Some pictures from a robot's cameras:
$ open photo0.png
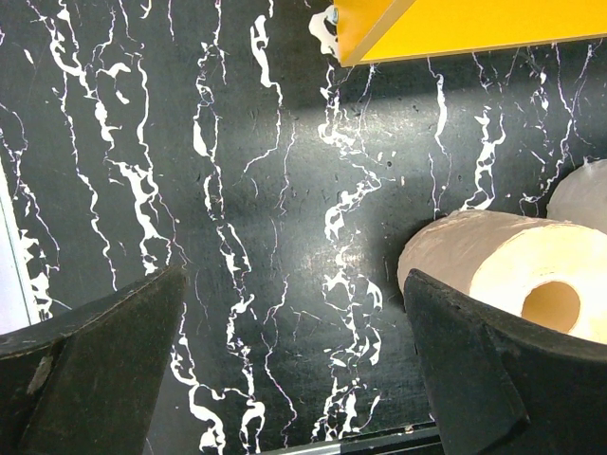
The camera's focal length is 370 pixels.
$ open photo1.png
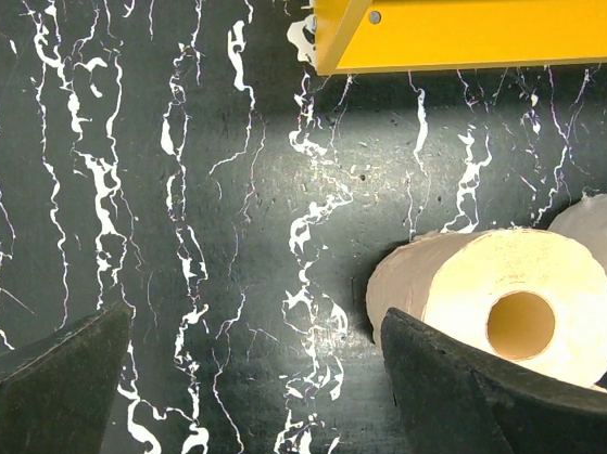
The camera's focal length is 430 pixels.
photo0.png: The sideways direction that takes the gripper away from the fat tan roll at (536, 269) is left.
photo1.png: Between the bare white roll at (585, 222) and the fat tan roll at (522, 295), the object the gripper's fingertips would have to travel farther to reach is the bare white roll.
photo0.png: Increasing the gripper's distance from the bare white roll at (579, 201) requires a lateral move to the left.
